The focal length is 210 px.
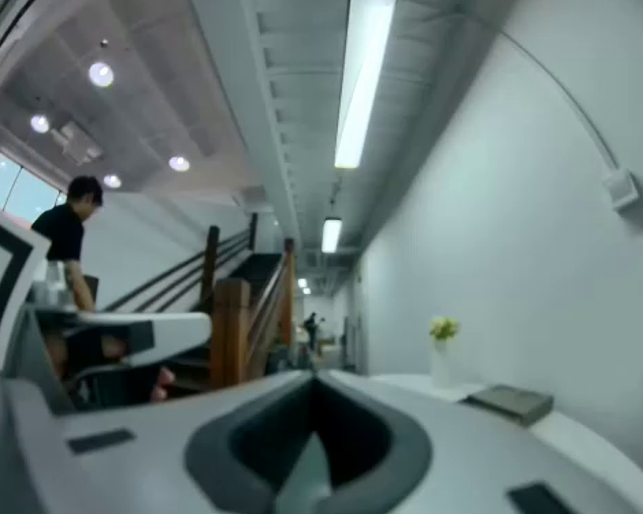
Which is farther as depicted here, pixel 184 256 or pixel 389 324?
pixel 184 256

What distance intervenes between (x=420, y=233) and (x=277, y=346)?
7.027 ft

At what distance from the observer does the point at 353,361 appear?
4203 millimetres

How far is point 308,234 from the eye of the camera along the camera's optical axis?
12.596ft

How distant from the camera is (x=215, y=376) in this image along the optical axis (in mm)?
888

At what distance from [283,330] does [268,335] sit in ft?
2.336

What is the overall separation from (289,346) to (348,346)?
1.948 meters

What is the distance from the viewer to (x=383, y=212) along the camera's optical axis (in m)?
2.535

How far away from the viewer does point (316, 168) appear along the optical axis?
84.25 inches

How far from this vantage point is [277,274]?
2286mm

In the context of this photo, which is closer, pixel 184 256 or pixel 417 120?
pixel 417 120

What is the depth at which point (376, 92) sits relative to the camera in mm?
1272

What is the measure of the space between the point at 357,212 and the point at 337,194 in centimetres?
57.6

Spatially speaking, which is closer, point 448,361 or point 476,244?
point 448,361

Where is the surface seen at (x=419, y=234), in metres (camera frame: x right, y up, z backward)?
(0.781, 0.187, -1.558)

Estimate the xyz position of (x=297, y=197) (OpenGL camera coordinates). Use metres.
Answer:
(-0.314, 0.793, -2.671)

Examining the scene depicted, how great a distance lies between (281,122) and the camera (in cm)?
155.8
